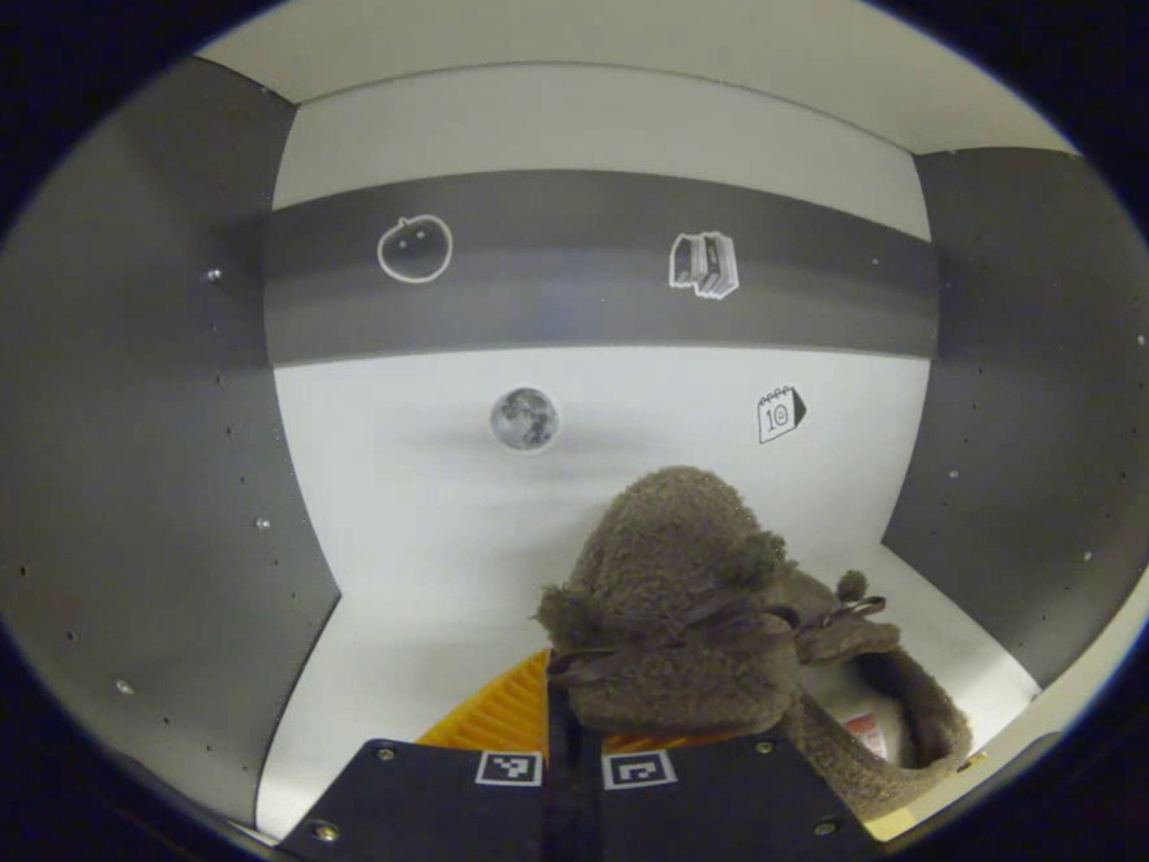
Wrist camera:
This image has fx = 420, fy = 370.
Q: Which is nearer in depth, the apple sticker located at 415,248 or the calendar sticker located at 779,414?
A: the apple sticker
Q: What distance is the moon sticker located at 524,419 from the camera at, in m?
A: roughly 0.236 meters
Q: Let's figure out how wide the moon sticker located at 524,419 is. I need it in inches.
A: roughly 1.6 inches
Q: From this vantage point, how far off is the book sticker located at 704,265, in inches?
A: roughly 8.5 inches
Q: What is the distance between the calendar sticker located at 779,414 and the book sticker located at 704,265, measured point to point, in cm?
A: roughly 12.2 centimeters
